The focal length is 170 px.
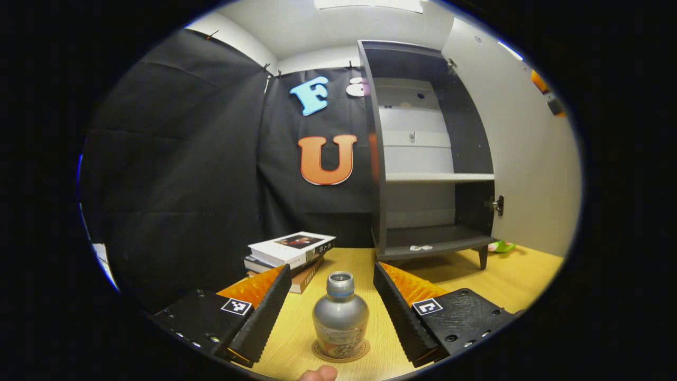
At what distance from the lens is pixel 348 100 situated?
2.790 ft

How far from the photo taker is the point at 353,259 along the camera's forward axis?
601mm

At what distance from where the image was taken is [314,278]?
0.451m

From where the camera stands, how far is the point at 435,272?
1.354 ft

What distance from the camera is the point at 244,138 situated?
74.6 cm

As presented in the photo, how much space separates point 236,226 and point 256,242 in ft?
0.495

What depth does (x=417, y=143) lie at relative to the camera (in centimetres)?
58.1

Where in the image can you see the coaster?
(340, 357)

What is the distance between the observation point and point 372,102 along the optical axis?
347mm

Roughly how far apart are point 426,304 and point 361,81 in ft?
3.861

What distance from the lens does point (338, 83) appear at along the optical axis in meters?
0.875

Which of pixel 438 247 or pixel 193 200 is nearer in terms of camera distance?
pixel 438 247

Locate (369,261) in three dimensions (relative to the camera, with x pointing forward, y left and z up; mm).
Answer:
(572, -122, -291)

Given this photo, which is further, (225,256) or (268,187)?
(268,187)

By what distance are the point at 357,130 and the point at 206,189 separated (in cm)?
79.4

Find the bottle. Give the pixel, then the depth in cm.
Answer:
(339, 312), 11.5 cm

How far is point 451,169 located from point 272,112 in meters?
0.987

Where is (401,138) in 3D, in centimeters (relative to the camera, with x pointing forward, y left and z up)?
(59.1, -25.1, 23.6)

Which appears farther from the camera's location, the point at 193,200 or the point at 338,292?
the point at 193,200
